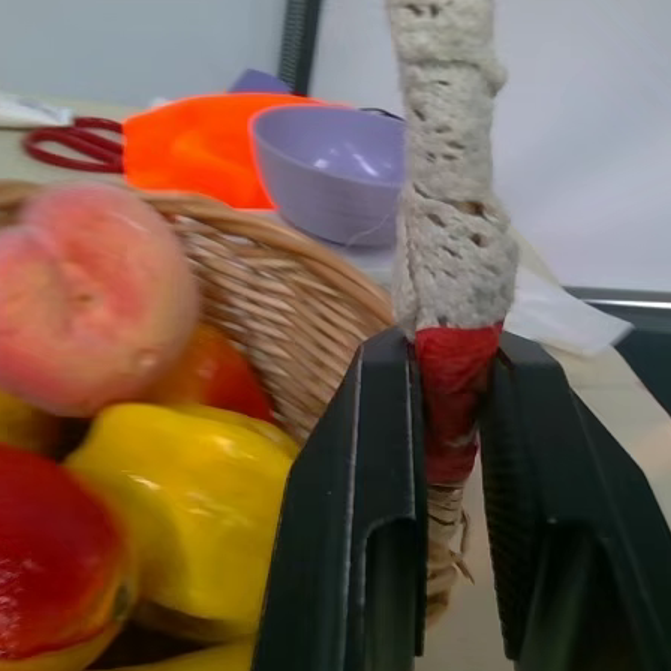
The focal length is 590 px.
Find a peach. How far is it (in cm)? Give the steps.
Location: (72, 306)
Opposite edges: (12, 228), (148, 383)
Size in the image = √((148 − 12)² + (383 − 228)²) = 206 px
Real size ≈ 6.2 cm
Depth = focal length × real size ÷ size in the image = 590 × 6.2 ÷ 206 = 17.8 cm
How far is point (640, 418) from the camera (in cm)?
37.0
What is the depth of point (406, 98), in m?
0.08
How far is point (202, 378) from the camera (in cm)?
20.3
